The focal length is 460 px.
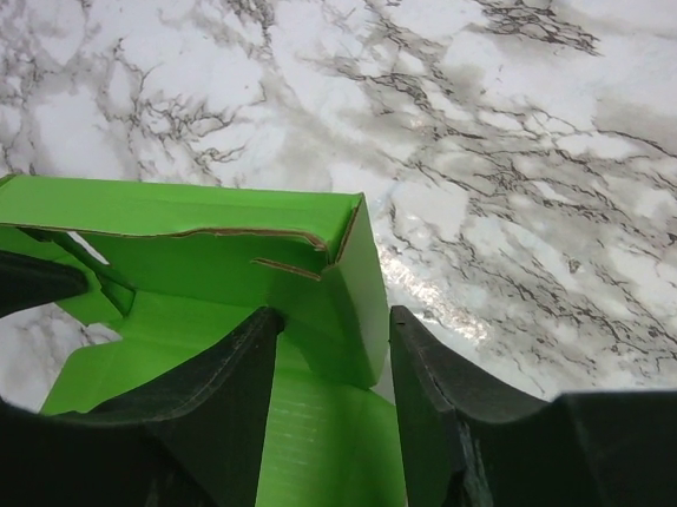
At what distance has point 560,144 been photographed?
229mm

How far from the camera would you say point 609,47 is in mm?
237

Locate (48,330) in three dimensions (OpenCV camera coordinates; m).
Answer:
(-0.183, 0.049, 0.295)

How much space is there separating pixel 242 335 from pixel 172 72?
0.280 metres

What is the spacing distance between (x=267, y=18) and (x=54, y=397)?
26.8 cm

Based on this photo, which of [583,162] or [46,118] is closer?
[583,162]

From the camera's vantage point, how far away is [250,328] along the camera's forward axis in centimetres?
12.6

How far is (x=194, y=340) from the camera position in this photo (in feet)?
0.647

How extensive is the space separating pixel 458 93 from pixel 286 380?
180 millimetres

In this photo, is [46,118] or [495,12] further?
[46,118]

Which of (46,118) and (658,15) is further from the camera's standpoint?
(46,118)

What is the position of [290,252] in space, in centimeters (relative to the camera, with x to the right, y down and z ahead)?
(-1.2, 0.0, 12.1)

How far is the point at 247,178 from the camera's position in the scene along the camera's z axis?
0.283 m

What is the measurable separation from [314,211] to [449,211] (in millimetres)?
135

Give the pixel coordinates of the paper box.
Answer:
(353,284)

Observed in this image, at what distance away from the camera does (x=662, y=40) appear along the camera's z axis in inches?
9.03

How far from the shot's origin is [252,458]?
0.389 feet

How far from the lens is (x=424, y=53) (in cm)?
27.2
